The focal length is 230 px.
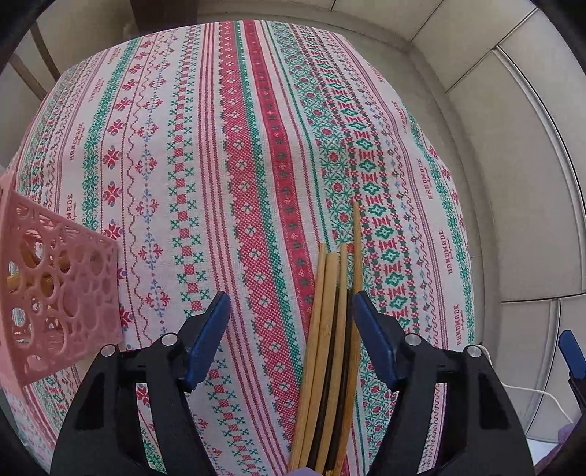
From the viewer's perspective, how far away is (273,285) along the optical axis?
13.5 cm

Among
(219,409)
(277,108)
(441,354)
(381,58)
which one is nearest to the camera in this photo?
(441,354)

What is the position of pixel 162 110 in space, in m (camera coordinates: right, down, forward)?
(-0.102, -0.101, 0.134)

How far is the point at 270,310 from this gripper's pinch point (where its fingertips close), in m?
0.02

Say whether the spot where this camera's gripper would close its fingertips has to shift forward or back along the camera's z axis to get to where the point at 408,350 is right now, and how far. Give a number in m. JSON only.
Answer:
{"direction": "back", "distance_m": 0.064}

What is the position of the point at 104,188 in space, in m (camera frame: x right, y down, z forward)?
(-0.138, -0.037, 0.119)

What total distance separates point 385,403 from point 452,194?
211 mm

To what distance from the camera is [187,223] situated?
0.427ft

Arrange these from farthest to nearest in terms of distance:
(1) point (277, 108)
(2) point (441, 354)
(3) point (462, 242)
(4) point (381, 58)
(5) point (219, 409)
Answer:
(4) point (381, 58) > (3) point (462, 242) > (1) point (277, 108) > (5) point (219, 409) > (2) point (441, 354)

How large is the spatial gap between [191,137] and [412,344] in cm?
17.2

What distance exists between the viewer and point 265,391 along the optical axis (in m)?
0.12

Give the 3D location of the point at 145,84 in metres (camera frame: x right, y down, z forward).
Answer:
(-0.133, -0.139, 0.135)

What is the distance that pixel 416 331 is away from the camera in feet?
0.50

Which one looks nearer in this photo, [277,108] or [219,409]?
[219,409]

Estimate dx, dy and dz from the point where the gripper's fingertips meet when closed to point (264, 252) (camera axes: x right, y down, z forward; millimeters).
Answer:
(-17, -26, 8)

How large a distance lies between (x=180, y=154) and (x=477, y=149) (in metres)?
0.79

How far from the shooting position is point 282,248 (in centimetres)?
14.1

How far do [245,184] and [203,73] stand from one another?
0.12 m

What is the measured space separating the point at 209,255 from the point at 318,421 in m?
0.14

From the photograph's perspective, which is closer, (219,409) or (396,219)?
(219,409)

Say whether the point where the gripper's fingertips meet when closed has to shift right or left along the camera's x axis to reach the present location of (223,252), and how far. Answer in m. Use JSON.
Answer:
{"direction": "left", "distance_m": 0.042}

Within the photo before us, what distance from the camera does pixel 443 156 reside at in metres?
0.58

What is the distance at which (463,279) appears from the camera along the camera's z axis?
17.2 cm

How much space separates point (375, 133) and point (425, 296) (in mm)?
143

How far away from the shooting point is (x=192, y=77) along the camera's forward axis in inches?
5.72

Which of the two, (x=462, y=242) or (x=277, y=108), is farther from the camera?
(x=462, y=242)

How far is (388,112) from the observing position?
0.18m
